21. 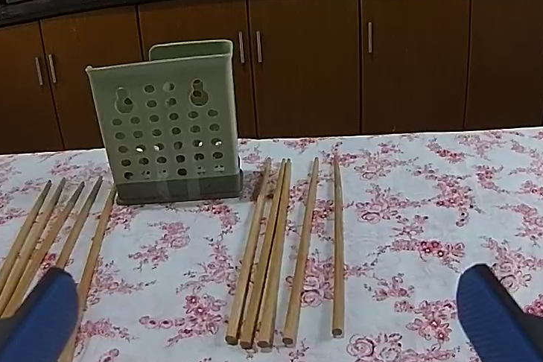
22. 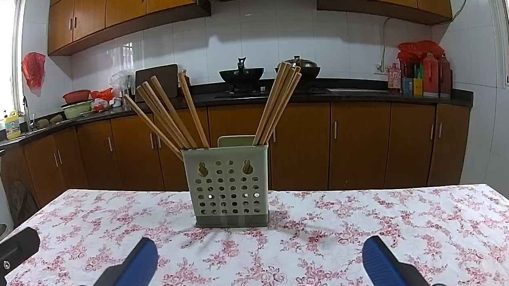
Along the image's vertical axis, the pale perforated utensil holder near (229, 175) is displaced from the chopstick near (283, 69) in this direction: down.
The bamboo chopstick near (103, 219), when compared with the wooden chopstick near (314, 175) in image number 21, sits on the left.
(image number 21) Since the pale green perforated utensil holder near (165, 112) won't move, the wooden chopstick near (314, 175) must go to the left in the image to meet it.
